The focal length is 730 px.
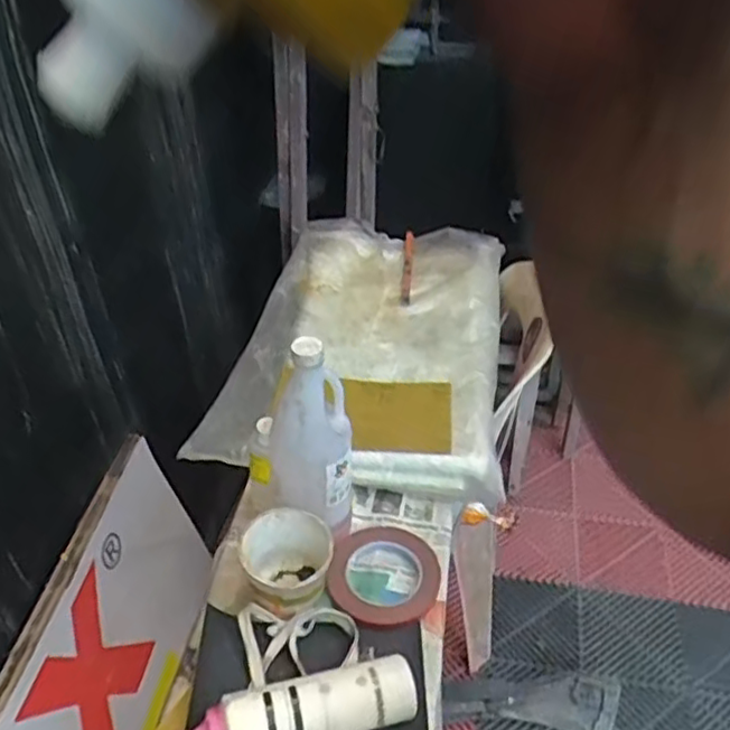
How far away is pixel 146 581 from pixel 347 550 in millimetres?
574

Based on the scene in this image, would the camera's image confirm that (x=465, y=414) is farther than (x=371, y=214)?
No

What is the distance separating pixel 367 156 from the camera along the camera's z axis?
1.813 meters

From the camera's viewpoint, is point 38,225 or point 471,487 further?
point 38,225

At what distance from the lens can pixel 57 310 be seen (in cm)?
107.4

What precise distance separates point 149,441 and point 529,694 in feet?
2.788

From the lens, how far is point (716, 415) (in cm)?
26.1

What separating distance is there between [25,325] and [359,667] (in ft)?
2.127

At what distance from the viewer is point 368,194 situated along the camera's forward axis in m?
1.851

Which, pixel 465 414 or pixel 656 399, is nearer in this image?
pixel 656 399

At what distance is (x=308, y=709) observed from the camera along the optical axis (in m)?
0.635

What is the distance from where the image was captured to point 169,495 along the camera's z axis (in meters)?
1.364

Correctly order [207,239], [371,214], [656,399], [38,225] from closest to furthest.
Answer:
1. [656,399]
2. [38,225]
3. [207,239]
4. [371,214]

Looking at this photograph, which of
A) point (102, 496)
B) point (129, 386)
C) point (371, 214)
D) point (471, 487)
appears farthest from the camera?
point (371, 214)

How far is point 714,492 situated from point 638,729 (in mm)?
1292

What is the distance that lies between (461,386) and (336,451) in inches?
11.90

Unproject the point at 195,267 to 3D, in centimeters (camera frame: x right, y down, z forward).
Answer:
(-35.7, -20.6, 154.4)

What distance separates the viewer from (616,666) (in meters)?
1.444

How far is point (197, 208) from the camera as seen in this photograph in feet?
5.002

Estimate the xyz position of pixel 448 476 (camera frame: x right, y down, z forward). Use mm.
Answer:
(101, 134, 885)

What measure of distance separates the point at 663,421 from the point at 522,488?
157.5 centimetres

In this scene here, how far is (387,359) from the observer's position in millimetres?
1066

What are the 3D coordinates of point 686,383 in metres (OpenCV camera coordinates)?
(0.111, 0.006, 0.252)
